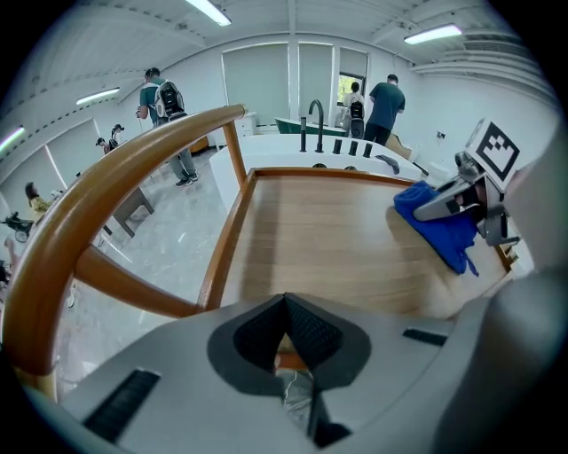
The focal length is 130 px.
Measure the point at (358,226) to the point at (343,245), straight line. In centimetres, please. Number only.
4.4
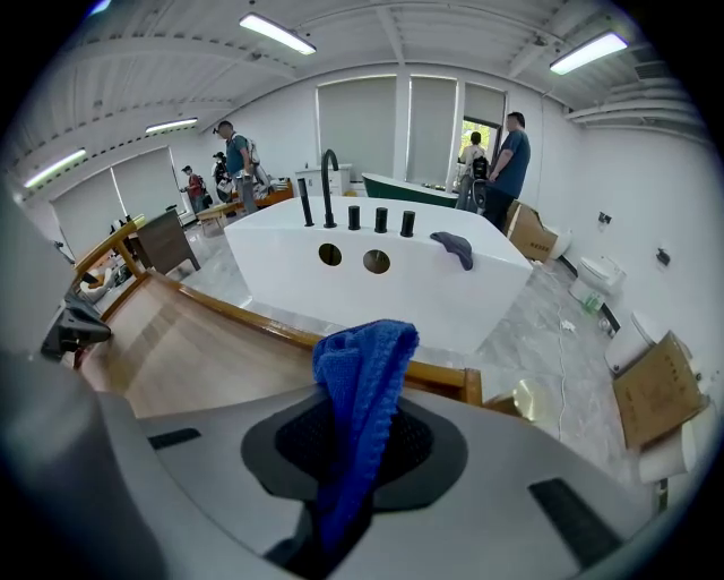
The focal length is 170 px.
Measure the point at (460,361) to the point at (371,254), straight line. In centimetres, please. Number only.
72.5
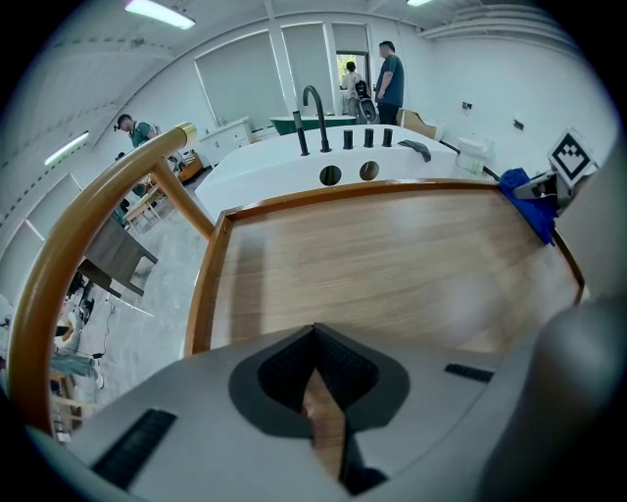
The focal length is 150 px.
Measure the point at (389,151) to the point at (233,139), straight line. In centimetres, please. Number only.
303.3
